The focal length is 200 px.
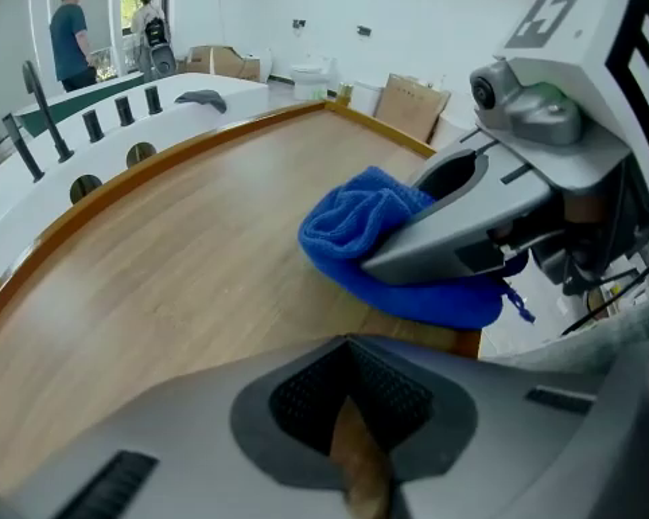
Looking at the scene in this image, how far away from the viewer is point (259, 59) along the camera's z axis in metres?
2.072

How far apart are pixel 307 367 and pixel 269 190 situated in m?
0.143

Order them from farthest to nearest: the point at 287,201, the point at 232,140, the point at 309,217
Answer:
1. the point at 232,140
2. the point at 287,201
3. the point at 309,217

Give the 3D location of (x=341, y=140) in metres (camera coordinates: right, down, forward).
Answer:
(0.020, -0.155, 0.238)

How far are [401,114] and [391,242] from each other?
2.432 metres

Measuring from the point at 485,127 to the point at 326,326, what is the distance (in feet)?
0.500

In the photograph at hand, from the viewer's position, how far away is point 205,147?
178 millimetres

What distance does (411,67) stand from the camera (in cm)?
188.1

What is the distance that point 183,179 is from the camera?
157 millimetres

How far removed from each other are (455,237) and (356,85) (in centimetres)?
267.5

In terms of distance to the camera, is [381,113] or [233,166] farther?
[381,113]

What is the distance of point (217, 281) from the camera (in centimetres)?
12.3

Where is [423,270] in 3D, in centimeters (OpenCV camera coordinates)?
(4.8, 0.6, 9.3)

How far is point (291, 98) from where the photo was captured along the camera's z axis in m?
2.372

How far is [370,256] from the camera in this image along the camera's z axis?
109mm

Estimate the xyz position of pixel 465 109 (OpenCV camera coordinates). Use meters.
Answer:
(1.642, -1.755, 1.691)

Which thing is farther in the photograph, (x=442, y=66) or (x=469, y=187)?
(x=442, y=66)

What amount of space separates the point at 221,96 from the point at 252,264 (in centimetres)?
82.7

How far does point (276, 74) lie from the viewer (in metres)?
2.828

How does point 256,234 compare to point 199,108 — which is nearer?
point 256,234

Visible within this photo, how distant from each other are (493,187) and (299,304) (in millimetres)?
118

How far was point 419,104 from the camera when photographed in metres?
1.618

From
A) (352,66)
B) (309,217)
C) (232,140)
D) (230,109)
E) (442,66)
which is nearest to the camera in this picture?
(309,217)
